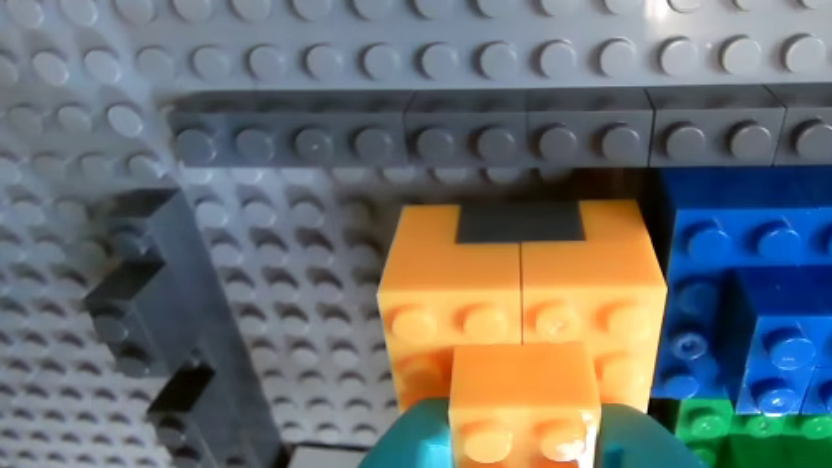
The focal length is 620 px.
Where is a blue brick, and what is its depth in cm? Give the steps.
Position in the image: (776, 324)
Endpoints: (770, 412), (776, 268)
Apparent size = sqrt((776 - 770)^2 + (412 - 268)^2) = 144 px
Physical size ≈ 1.7 cm
Distance from the camera = focal length * physical size / apparent size = 620 * 1.7 / 144 = 7.3 cm
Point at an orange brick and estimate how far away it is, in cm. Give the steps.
Position in the image: (525, 407)
Endpoints: (451, 425), (598, 421)
Apparent size = sqrt((598 - 451)^2 + (425 - 421)^2) = 147 px
Physical size ≈ 1.7 cm
Distance from the camera = focal length * physical size / apparent size = 620 * 1.7 / 147 = 7.2 cm
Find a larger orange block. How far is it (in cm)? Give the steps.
Position in the image: (447, 292)
Endpoints: (379, 307), (520, 307)
Apparent size = 520 - 379 = 141 px
Physical size ≈ 1.7 cm
Distance from the camera = focal length * physical size / apparent size = 620 * 1.7 / 141 = 7.5 cm
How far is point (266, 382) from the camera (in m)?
0.123
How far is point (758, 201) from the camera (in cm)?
7.2
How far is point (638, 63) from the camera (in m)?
0.081
